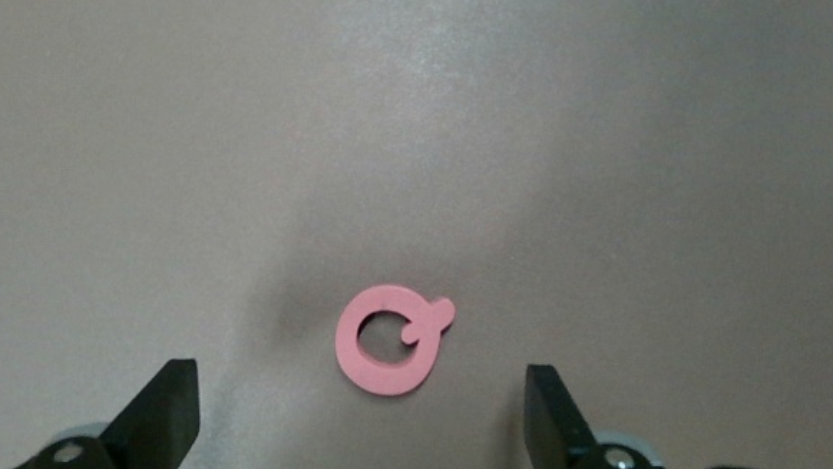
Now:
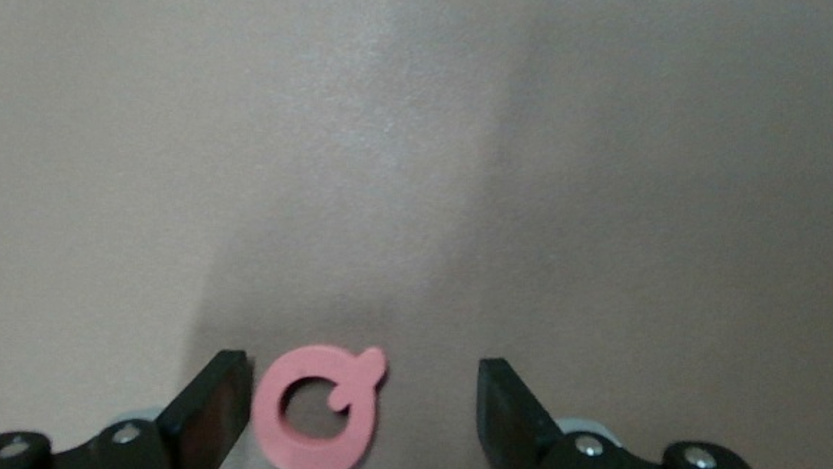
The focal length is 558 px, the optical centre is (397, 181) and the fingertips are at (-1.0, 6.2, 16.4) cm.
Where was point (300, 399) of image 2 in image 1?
[375, 327]
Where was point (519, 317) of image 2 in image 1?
[575, 301]
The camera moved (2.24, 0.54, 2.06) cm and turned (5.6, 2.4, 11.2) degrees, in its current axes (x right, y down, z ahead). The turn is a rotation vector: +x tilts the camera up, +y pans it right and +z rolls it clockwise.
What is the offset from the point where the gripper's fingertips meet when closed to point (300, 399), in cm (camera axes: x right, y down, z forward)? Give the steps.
Same point in image 1: (375, 327)
Lens distortion: small
With the camera's turn undone = (375, 327) rotated by (-5.6, -2.4, -11.2) degrees = (386, 391)
Shift in x = 386 − 300 = 86 px
Pixels from centre = 386 − 397 = -11 px
Depth = (focal length × move right − pixels from centre × move ahead) / shift = (558 × 2.24 − (-11) × 2.06) / 86 = (1249.92 − (-22.66)) / 86 = 1272.58 / 86 = 14.8 cm
Right of the camera = (x − centre x) × depth / focal length = (300 − 397) × 14.8 / 558 = -2.6 cm
Down from the camera = (y − centre y) × depth / focal length = (399 − 181) × 14.8 / 558 = 5.8 cm
Offset = (right, down, depth) − fingertips = (-2.6, 5.8, 14.8) − (-1.0, 6.2, 16.4) = (-1.6, -0.4, -1.6) cm
Between the fingers? yes
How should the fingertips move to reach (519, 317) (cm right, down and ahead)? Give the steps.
Same point in image 1: (575, 301)
Lens distortion: small
With the camera's turn undone = (575, 301) rotated by (-5.6, -2.4, -11.2) degrees = (579, 322)
Shift in x = 579 − 519 = 60 px
Pixels from centre = 579 − 397 = 182 px
Depth = (focal length × move right − pixels from centre × move ahead) / shift = (558 × 2.24 − 182 × 2.06) / 60 = (1249.92 − 374.92) / 60 = 875 / 60 = 14.6 cm
Right of the camera = (x − centre x) × depth / focal length = (519 − 397) × 14.6 / 558 = 3.2 cm
Down from the camera = (y − centre y) × depth / focal length = (317 − 181) × 14.6 / 558 = 3.6 cm
Offset = (right, down, depth) − fingertips = (3.2, 3.6, 14.6) − (-1.0, 6.2, 16.4) = (4.2, -2.6, -1.8) cm
Between the fingers? no
